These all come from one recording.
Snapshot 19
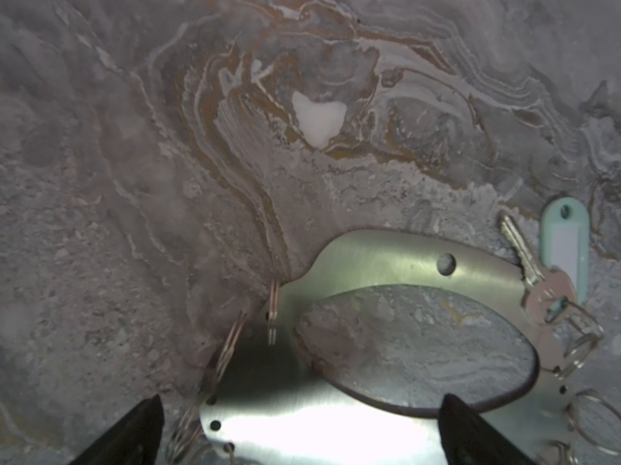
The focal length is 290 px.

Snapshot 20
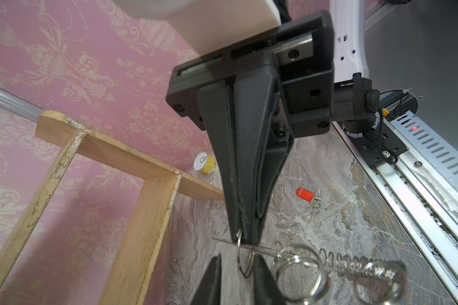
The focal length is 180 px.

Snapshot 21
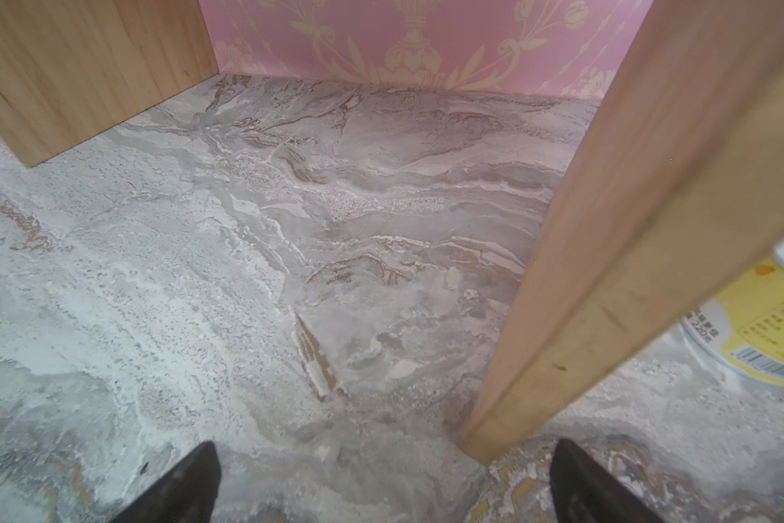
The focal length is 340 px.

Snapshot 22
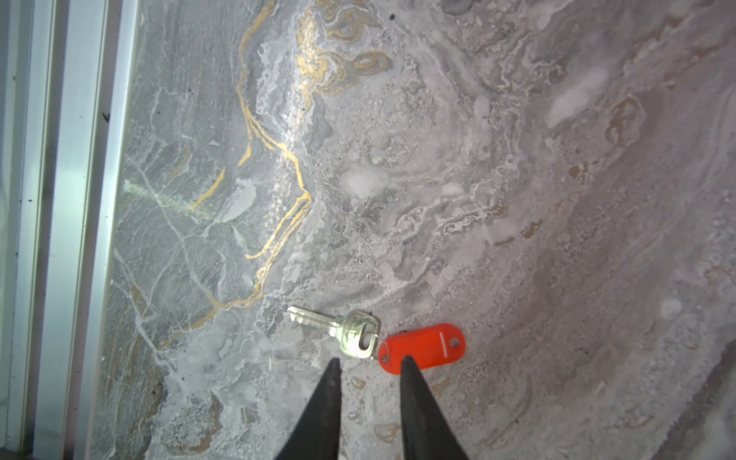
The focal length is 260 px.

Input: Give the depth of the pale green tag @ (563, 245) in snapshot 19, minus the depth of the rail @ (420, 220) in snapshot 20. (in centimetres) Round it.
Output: -18 centimetres.
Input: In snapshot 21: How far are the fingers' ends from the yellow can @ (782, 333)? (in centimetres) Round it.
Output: 21 centimetres.
